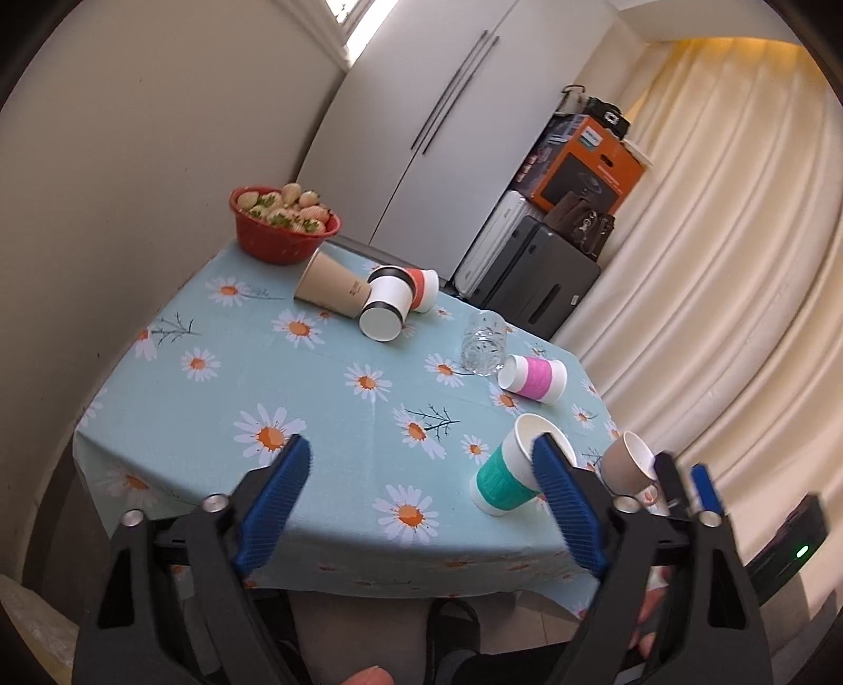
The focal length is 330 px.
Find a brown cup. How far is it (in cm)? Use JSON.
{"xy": [326, 284], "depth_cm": 38.4}
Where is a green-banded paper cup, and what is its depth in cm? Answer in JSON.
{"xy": [505, 483], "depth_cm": 26.9}
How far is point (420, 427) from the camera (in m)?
0.346
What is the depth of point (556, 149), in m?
1.229
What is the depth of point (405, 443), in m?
0.319
